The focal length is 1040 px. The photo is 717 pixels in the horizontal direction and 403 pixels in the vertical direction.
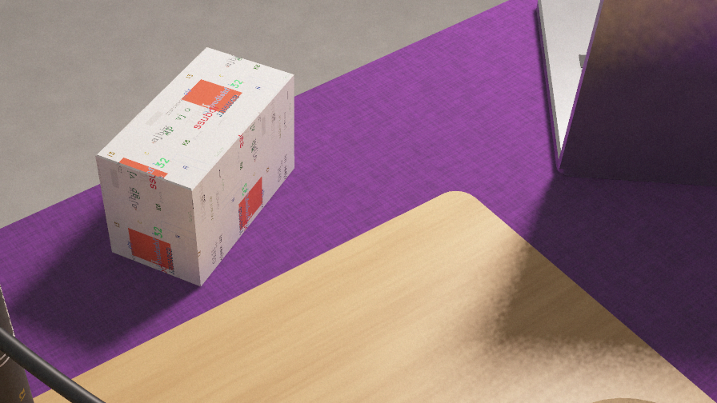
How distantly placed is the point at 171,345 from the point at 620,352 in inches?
9.89

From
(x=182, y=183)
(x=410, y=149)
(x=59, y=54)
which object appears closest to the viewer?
(x=182, y=183)

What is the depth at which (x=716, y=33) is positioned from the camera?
23.53 inches

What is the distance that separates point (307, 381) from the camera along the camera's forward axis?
56.4 cm

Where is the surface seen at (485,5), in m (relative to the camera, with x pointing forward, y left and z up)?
(2.490, -0.302, 0.468)

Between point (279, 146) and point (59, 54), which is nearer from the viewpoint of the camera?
point (279, 146)

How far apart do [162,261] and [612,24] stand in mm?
295

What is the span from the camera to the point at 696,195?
690 mm

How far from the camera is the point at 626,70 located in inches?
24.53

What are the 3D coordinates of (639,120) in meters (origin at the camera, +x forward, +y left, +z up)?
(0.653, -0.176, 0.051)

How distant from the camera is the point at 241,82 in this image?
2.071 feet

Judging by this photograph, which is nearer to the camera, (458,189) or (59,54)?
(458,189)

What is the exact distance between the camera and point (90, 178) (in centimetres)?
198.9

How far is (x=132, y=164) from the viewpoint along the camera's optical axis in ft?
1.880

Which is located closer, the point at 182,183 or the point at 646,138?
the point at 182,183

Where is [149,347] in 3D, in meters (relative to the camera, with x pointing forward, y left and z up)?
(0.577, 0.116, -0.081)

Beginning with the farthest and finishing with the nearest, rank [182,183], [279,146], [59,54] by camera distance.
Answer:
[59,54] > [279,146] > [182,183]

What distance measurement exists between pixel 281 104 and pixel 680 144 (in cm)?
25.5

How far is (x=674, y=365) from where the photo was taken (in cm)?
58.5

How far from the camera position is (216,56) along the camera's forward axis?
650mm

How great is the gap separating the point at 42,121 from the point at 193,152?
1626 millimetres

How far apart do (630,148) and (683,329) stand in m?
0.128

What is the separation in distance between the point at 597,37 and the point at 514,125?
0.140m
